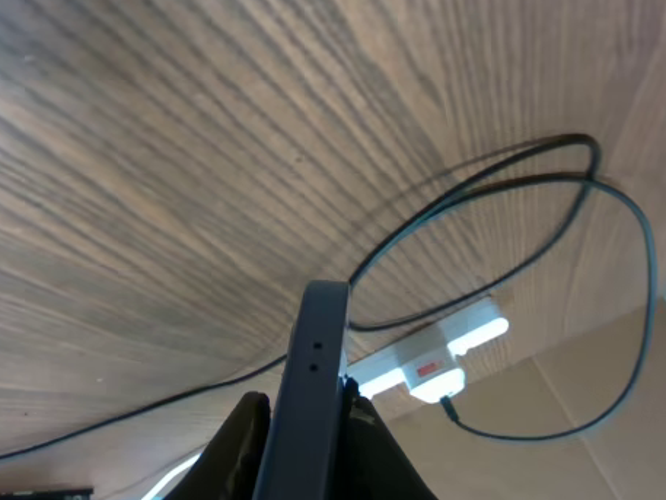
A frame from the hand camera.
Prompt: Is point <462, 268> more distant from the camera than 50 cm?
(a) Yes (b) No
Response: (b)

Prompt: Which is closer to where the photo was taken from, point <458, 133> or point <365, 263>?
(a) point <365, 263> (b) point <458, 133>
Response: (b)

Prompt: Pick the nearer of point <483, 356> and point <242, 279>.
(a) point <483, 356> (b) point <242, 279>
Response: (b)

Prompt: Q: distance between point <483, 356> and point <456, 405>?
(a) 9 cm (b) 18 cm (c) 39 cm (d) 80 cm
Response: (b)

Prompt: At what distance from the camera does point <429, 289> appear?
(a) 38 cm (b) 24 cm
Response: (a)

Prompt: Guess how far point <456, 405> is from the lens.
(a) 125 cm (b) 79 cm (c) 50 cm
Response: (b)

